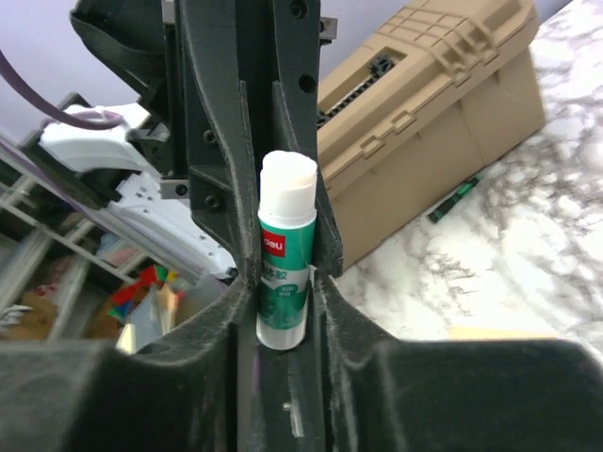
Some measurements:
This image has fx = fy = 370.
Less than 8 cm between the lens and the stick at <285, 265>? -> nope
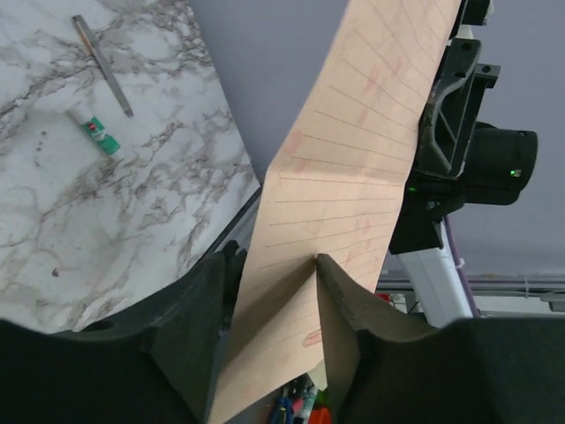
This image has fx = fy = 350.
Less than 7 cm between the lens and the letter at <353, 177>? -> nope
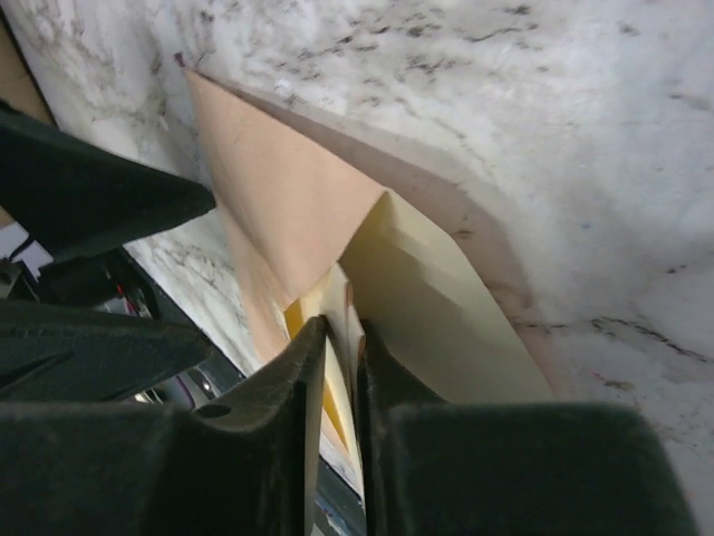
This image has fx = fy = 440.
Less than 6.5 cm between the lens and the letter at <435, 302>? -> nope
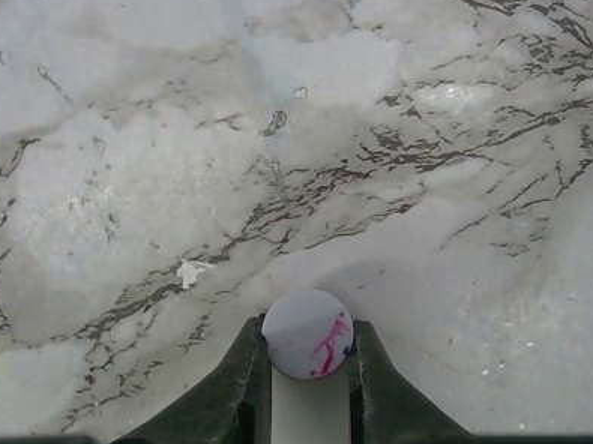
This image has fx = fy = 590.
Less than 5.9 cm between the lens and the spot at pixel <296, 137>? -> nope
